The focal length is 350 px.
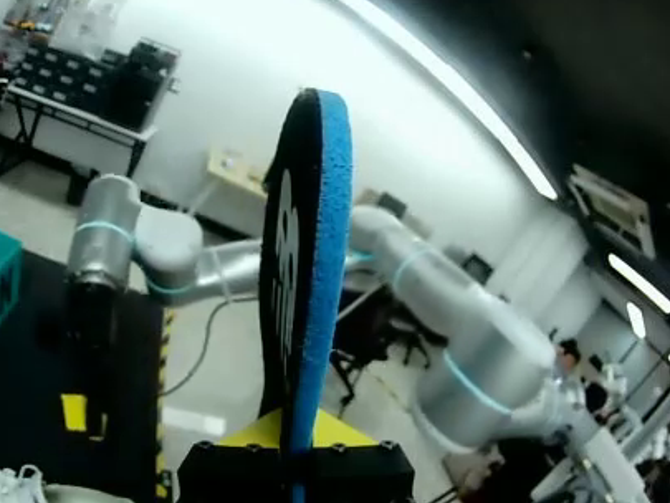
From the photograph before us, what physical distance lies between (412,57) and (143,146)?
8.550ft

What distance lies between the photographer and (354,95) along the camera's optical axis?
303.0 cm

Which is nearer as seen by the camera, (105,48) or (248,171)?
(105,48)

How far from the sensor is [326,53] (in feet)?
9.072

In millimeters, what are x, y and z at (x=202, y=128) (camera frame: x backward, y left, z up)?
(-2708, 1103, 1074)

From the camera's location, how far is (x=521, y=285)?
4.490m

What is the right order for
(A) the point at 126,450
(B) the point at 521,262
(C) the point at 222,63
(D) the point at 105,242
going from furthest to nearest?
(B) the point at 521,262 > (C) the point at 222,63 > (A) the point at 126,450 > (D) the point at 105,242

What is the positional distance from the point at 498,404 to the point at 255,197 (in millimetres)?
3140

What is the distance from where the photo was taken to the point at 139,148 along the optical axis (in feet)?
7.838

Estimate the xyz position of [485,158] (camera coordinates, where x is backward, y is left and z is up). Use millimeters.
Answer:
(-3834, -1818, 1135)

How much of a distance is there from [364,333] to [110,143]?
2607mm

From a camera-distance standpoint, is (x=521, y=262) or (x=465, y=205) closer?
(x=465, y=205)

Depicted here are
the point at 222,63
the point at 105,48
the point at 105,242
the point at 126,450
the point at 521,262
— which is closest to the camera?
the point at 105,242

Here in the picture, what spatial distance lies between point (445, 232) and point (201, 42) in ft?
10.936

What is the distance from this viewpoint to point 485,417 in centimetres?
33.7

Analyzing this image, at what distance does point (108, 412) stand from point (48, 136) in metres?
3.047

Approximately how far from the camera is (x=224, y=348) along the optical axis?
1.995 metres

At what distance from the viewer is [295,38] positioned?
261.7 centimetres

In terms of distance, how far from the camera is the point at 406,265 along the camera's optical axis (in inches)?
18.79

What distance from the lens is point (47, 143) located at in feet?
7.367

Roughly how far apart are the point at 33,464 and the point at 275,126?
9.762ft

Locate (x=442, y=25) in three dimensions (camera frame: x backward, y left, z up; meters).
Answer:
(-2.625, -1.031, 2.079)

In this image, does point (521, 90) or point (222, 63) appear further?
point (521, 90)
